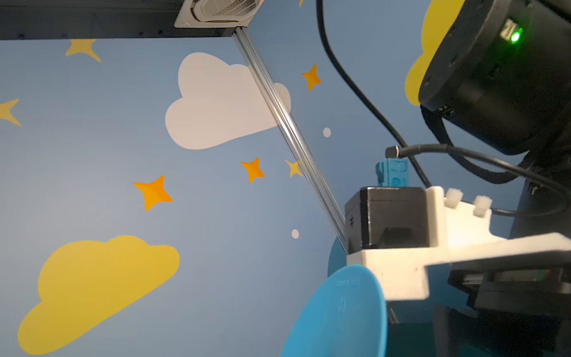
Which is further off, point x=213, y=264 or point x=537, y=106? point x=213, y=264
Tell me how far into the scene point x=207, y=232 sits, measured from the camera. approx. 64.1 centimeters
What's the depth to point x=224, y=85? approx. 82.2 centimeters
